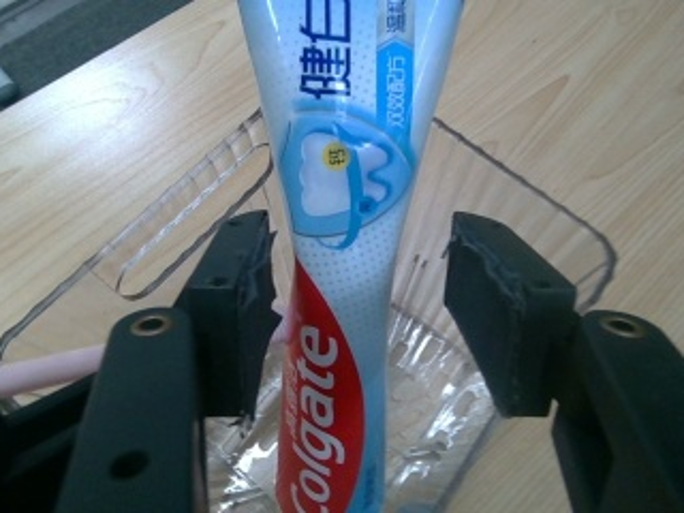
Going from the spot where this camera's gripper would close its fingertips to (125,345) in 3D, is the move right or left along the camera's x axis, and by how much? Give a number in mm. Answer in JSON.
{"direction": "left", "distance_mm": 40}

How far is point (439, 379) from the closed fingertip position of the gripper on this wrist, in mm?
105

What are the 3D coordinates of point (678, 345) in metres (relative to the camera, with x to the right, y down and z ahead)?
(0.149, 0.039, 0.207)

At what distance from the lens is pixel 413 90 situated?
0.313 ft

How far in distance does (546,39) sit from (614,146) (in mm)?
87

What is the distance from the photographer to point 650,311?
0.701 ft

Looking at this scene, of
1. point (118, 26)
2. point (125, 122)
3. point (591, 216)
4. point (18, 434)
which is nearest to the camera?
point (18, 434)

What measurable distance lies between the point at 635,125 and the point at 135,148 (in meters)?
0.280

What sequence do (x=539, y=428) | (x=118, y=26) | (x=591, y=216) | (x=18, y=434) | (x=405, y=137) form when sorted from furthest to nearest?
(x=118, y=26), (x=591, y=216), (x=539, y=428), (x=405, y=137), (x=18, y=434)

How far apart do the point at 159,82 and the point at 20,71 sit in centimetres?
109.9

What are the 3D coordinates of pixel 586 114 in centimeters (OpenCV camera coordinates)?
(13.9, -8.1, 26.6)

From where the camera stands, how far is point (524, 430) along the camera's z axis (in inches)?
7.50

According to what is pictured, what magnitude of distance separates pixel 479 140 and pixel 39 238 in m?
0.237

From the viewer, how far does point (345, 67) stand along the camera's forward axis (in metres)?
0.092

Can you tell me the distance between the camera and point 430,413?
0.192 meters

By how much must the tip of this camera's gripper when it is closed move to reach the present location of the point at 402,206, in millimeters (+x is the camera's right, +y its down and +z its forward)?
(5, -12, -16)

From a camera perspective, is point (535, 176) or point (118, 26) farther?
point (118, 26)

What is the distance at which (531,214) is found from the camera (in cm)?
11.6

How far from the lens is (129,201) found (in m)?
0.238

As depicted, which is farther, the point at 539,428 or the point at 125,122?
the point at 125,122

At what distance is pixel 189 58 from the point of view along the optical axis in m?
0.285

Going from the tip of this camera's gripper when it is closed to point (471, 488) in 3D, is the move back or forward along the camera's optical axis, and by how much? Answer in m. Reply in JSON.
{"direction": "forward", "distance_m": 0.069}

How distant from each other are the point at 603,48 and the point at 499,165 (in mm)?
240

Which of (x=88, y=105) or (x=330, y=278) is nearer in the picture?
(x=330, y=278)

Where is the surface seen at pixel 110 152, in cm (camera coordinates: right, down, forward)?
(-12.8, -5.7, 25.2)

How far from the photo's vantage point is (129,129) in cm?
25.9

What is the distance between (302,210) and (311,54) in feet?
0.102
